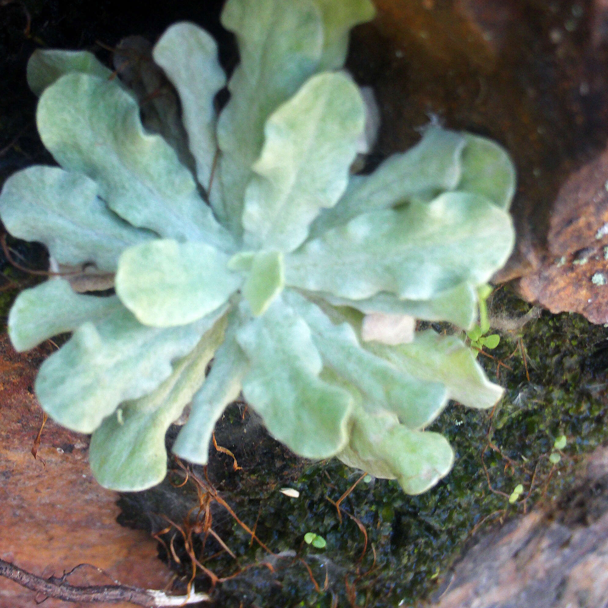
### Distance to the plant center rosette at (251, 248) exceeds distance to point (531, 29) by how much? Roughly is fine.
I'd say 24 mm.

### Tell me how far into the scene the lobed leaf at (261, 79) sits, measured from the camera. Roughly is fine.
The depth is 151 mm.

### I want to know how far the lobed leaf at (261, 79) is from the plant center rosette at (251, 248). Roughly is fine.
Estimated: 34 mm.

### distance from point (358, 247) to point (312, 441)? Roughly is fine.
My estimate is 37 mm.

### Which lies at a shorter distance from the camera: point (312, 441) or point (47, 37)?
Point (312, 441) is nearer the lens.

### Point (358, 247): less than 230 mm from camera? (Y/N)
Y

